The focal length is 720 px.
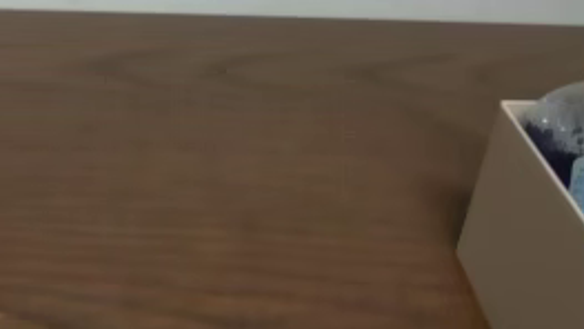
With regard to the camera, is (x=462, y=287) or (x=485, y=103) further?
(x=485, y=103)

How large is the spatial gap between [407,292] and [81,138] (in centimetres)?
21.3

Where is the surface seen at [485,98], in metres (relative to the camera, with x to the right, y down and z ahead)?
(0.139, -0.049, 0.537)

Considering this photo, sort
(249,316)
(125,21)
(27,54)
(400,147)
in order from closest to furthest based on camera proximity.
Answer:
(249,316) → (400,147) → (27,54) → (125,21)

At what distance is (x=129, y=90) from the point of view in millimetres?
490

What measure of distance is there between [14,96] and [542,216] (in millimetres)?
339

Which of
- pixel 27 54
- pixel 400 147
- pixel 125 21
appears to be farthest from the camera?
pixel 125 21

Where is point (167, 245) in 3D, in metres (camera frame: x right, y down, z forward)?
(-0.064, 0.041, 0.366)

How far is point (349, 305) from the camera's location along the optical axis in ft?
1.14

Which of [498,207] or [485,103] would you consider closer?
[498,207]

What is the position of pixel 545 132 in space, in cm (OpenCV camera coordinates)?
(10.6, -1.4, 31.4)

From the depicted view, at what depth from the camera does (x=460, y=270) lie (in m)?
0.38

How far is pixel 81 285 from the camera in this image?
33.5 centimetres

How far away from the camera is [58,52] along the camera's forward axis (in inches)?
20.69

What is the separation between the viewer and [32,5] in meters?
0.58

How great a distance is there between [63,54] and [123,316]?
267 millimetres

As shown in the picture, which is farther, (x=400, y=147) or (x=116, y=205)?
(x=400, y=147)

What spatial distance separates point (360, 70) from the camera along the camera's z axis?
1.816ft

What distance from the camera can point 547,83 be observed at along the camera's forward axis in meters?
0.57

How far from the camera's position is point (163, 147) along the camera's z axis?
0.44 metres

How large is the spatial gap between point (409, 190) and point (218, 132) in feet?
0.41

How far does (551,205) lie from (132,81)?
311 millimetres

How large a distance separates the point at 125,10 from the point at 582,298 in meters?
0.45
